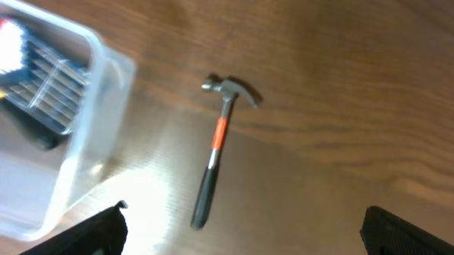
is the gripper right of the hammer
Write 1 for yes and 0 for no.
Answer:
1
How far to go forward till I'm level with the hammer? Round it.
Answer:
0.20 m
